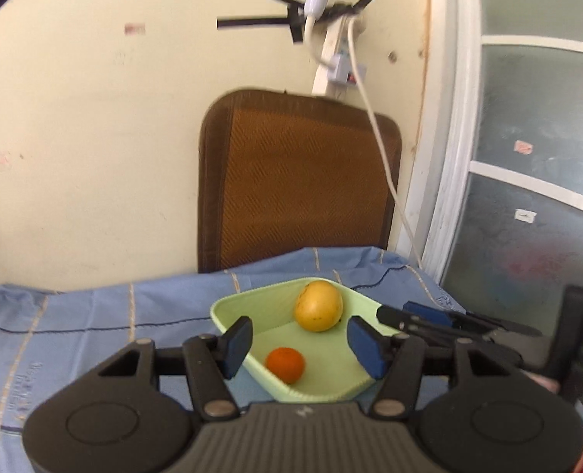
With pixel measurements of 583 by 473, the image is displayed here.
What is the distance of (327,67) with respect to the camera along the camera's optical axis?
344 millimetres

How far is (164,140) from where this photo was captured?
34.9 cm

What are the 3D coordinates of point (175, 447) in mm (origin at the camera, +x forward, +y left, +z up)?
(42, 24, -41)

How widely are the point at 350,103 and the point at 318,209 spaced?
0.632 ft

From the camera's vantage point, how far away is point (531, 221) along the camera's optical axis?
0.351 m

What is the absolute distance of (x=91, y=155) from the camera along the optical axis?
1.007 ft

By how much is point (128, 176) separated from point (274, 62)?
265 mm

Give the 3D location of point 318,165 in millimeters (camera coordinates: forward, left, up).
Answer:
(445, -42, 113)

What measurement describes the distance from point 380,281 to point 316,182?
0.199 metres

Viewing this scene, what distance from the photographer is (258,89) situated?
1.188ft

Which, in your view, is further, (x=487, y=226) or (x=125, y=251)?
(x=487, y=226)

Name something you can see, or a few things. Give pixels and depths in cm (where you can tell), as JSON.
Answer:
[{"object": "glass door", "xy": [536, 191]}, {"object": "light green tray", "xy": [228, 313], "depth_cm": 29.7}, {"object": "brown woven cushion", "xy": [297, 191], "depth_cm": 44.8}, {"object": "yellow fruit", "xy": [318, 306], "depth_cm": 30.9}]

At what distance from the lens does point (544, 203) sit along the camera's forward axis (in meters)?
0.327

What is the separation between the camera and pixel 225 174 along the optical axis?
38.3 centimetres

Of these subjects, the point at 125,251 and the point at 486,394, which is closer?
the point at 486,394

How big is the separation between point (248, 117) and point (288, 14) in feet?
0.647

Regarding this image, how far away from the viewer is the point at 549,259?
1.064 feet

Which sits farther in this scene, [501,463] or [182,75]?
[182,75]
